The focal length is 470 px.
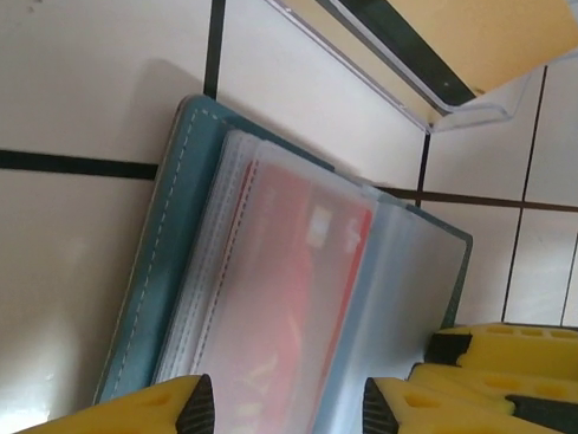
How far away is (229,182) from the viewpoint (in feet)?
0.37

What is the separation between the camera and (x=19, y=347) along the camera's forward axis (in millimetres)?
97

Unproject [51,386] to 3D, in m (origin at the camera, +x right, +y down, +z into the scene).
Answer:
(-0.053, 0.038, 0.102)

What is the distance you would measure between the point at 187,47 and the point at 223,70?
0.01 metres

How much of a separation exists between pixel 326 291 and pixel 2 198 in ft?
0.29

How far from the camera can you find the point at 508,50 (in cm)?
14.4

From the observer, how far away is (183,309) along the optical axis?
0.11 meters

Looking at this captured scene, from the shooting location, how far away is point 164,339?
0.11 meters

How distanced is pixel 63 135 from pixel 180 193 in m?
0.03

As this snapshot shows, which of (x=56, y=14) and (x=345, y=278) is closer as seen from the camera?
(x=56, y=14)

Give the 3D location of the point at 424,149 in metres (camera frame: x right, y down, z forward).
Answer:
(0.053, -0.026, 0.184)

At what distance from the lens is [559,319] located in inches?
12.75

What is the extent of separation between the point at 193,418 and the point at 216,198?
0.05 meters

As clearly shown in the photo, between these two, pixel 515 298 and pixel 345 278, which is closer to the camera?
pixel 345 278

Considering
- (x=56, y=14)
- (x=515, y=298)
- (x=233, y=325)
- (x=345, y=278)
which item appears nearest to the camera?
(x=56, y=14)

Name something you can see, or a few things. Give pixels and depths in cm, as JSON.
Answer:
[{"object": "yellow card", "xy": [461, 2], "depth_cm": 12.9}]

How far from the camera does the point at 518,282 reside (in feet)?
0.87

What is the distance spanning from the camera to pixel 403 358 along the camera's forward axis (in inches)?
7.03
